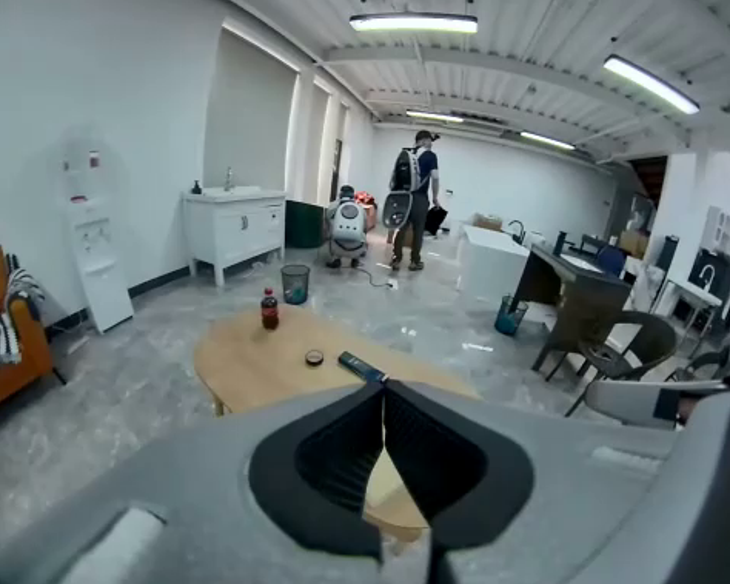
[request] Let me know the depth of the surface at [354, 165].
[reply] 4.83 m
[request] In this picture, how far from the camera is the surface at [564, 187]?
[reply] 3.87 m
[request] For this image, determine the depth of the surface at [431, 164].
[reply] 2.30 m
[request] How far from the camera would you say the surface at [288, 239] is?
[reply] 3.05 m
[request] Is the surface at [365, 67] nearer to the camera than the surface at [222, 301], or the other way round?
[reply] the surface at [222, 301]
[request] The surface at [596, 315] — depth?
[reply] 1.09 m
[request] how far the surface at [354, 165] from the surface at [596, 315]
[reply] 5.12 m
